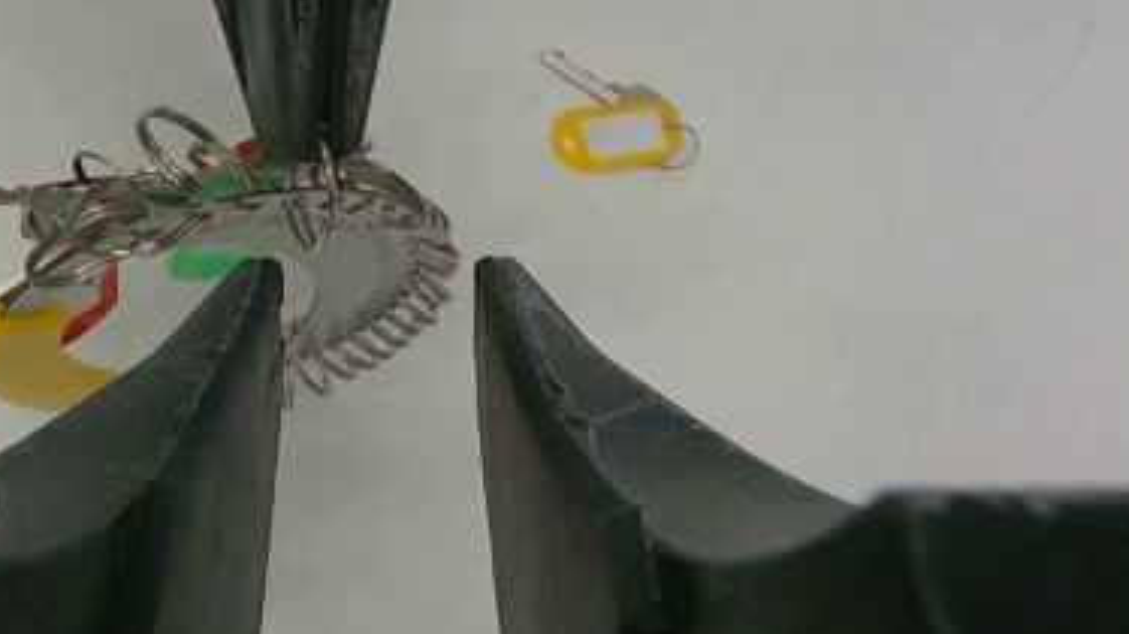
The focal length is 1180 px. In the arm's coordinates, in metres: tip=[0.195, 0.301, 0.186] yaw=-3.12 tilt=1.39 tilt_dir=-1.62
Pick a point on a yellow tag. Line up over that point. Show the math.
Yellow tag: at (626, 134)
Going straight down, the gripper lands at: (141, 522)
Offset right in the picture ~ 0.149 m
Offset up in the picture ~ 0.135 m
Picture right, in the arm's axes = (cos(yaw), sin(yaw)) = (cos(-3.12), sin(-3.12)) = (-1.000, -0.022)
Picture up, in the arm's axes = (-sin(yaw), cos(yaw)) = (0.022, -1.000)
Move = offset right * picture right + offset up * picture up = 0.149 * (-1.000, -0.022) + 0.135 * (0.022, -1.000) = (-0.146, -0.138) m
New position = tip + move = (0.195, 0.301) + (-0.146, -0.138) = (0.049, 0.163) m
Distance to move = sqrt((-0.146)**2 + (-0.138)**2) = 0.201 m
Lined up already (within 0.02 m)? 0.201 >= 0.02, so no
